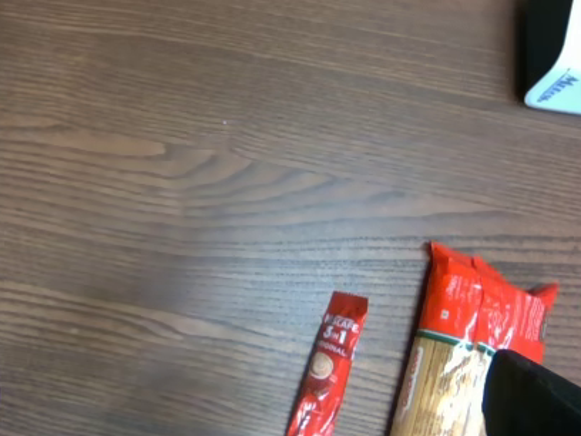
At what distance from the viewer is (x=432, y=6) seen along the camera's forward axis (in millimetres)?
411

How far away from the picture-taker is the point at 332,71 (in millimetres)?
382

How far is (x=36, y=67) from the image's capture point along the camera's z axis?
1.113ft

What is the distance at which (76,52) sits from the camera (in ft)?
1.14

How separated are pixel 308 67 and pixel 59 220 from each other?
0.748 ft

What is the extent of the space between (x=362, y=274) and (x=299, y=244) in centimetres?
5.1

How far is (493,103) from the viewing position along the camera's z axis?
40.0 cm

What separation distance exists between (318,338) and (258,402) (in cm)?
6.0

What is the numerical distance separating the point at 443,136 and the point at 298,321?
0.19 meters

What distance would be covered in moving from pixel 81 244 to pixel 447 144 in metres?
0.29

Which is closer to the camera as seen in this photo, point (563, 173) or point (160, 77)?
point (160, 77)

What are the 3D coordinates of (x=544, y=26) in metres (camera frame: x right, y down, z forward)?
(0.196, -0.149, 0.381)

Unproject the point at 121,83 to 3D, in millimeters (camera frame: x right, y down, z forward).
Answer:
(-133, -106, 349)

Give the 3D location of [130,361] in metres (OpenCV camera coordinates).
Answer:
(-0.111, 0.099, 0.308)

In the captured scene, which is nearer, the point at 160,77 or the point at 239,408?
the point at 239,408

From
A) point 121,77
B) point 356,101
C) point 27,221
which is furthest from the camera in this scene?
point 356,101

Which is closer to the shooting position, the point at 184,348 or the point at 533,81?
the point at 184,348

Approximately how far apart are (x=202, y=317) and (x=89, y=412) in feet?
0.32

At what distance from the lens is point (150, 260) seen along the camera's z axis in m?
0.33

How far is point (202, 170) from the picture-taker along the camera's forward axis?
13.60 inches

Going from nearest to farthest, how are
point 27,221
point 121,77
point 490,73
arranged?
1. point 27,221
2. point 121,77
3. point 490,73

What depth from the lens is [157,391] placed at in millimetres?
308

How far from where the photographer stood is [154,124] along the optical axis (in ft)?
1.14
